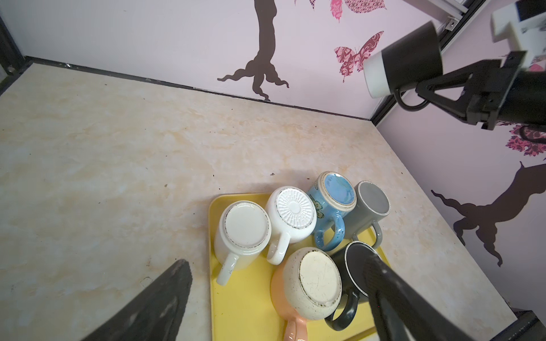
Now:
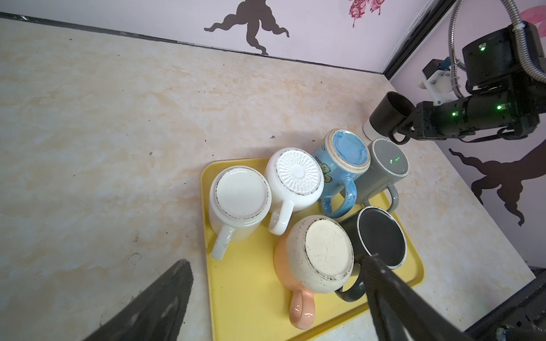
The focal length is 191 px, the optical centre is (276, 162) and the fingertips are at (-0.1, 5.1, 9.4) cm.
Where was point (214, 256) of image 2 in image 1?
[219, 281]
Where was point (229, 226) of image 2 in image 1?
[234, 254]
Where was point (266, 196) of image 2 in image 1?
[266, 228]
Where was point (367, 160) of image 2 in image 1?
[353, 200]
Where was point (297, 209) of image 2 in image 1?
[293, 241]
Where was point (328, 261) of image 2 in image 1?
[319, 289]
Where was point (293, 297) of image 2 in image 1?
[287, 326]
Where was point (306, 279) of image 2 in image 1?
[300, 305]
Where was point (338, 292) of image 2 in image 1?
[328, 320]
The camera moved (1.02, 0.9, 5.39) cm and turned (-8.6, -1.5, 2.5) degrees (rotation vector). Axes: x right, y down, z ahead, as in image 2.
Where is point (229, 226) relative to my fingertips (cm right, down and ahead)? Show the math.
In image 1: (234, 254)
Lens distortion: small
With the camera's turn undone = (234, 254) rotated by (8.6, 1.5, -2.5) degrees = (245, 222)
Disparity in x = 245 − 229 = 16 px
Pixels from centre = 245 − 276 = -31 px
Depth = (focal length × move right − pixels from centre × move ahead) / disparity = (191 × 1.02 − (-31) × 5.39) / 16 = (194.82 − (-167.09)) / 16 = 361.91 / 16 = 22.6 cm
Right of the camera ≈ -5.5 cm
Down from the camera ≈ 7.1 cm
From the fingertips = (right, down, depth) − fingertips = (-5.5, 7.1, 22.6) − (-0.1, 5.1, 9.4) = (-5.4, 2.0, 13.2) cm
Between the fingers? no
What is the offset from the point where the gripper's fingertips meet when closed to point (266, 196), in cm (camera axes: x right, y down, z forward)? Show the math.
In image 1: (266, 228)
Lens distortion: small
With the camera's turn undone = (266, 228) rotated by (8.6, 1.5, -2.5) degrees = (273, 197)
Disparity in x = 273 − 266 = 7 px, too small to triangulate
Depth by eye ≈ 26.0 cm
Right of the camera ≈ -1.4 cm
Down from the camera ≈ 4.3 cm
From the fingertips = (right, down, depth) − fingertips = (-1.4, 4.3, 26.0) − (-0.1, 5.1, 9.4) = (-1.3, -0.8, 16.6) cm
Between the fingers? no
